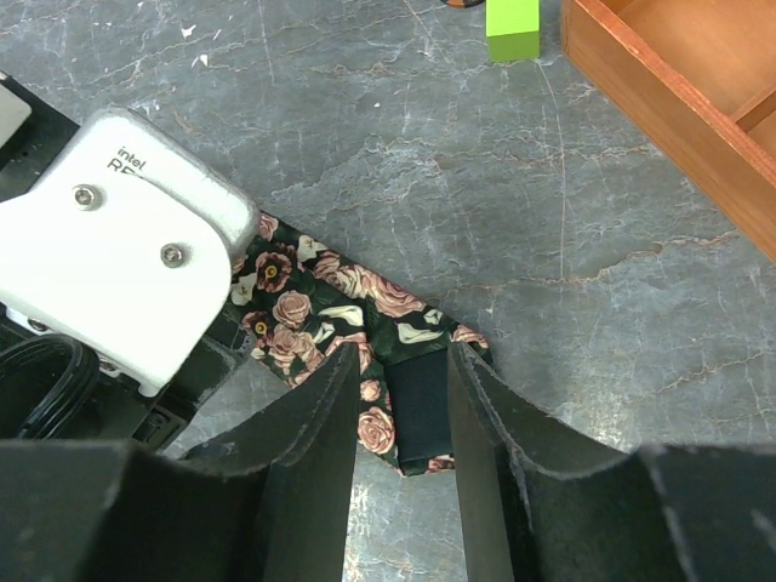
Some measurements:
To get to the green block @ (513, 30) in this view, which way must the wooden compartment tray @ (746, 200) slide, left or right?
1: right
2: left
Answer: 2
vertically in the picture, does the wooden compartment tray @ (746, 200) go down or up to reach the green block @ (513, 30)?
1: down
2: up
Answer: 2
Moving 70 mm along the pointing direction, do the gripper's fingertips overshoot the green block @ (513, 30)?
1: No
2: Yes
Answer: 1
